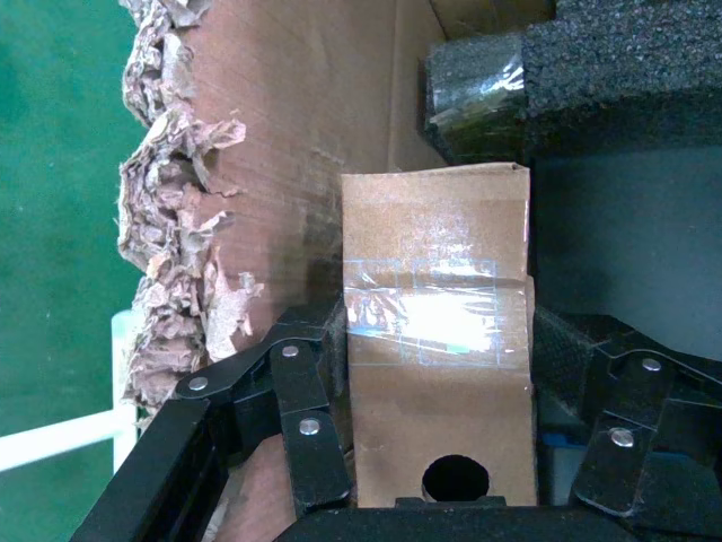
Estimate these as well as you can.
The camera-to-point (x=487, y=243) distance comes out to 5.4 inches.
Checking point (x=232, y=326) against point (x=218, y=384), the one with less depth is point (x=218, y=384).
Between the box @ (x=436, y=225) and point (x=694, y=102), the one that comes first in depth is the box @ (x=436, y=225).
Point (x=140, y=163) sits 4.8 inches from the camera.
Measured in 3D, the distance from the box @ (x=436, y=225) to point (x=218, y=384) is 2.8 inches.
